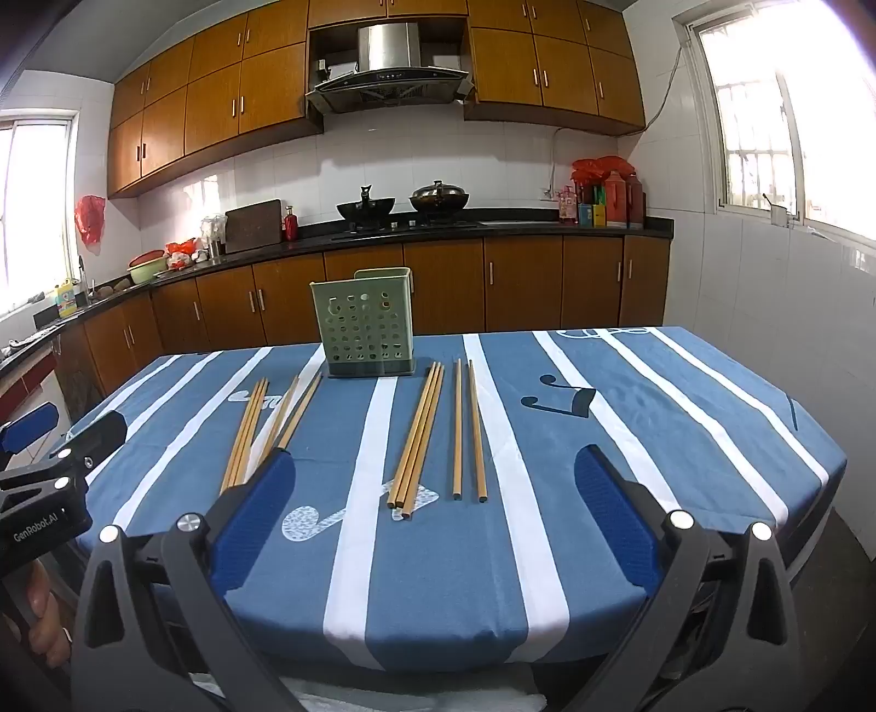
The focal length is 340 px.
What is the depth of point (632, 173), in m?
1.667
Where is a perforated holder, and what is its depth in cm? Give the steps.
Pixel: (363, 315)
Edge pixels: (319, 326), (411, 320)
Span in pixels = sqrt((411 - 319)^2 + (326 - 320)^2) = 92 px
True span ≈ 13.0 cm
Depth = focal length * true span / span in pixels = 340 * 13.0 / 92 = 48.0 cm
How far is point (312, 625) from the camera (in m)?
0.156
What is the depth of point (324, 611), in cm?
16.7
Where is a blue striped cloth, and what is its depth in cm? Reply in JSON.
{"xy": [466, 584], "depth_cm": 19.0}
